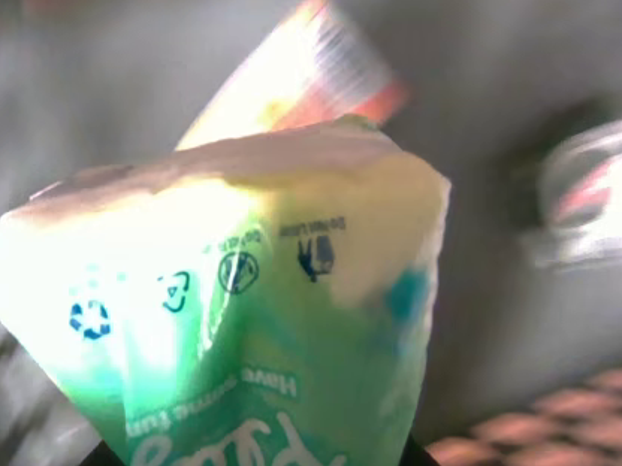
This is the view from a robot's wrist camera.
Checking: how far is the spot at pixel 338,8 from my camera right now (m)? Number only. 0.209
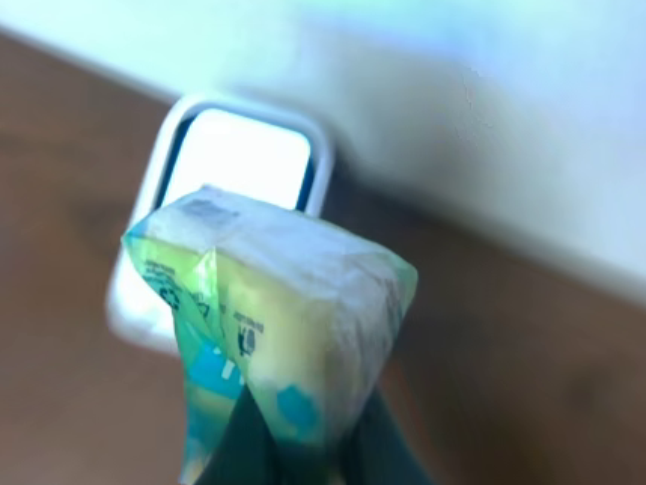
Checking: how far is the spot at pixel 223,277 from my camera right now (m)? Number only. 0.086
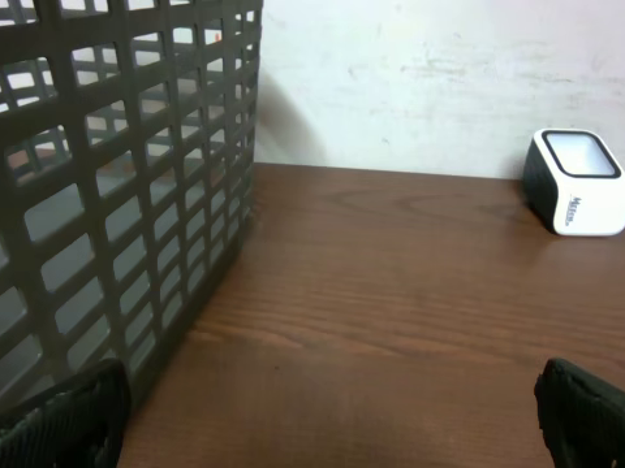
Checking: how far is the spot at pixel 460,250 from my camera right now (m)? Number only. 0.430
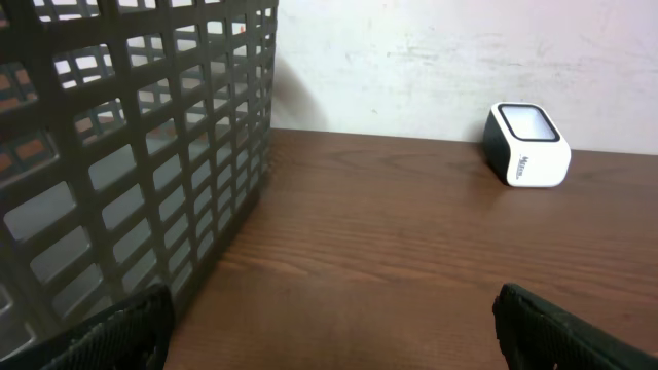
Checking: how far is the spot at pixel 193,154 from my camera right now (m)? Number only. 0.221
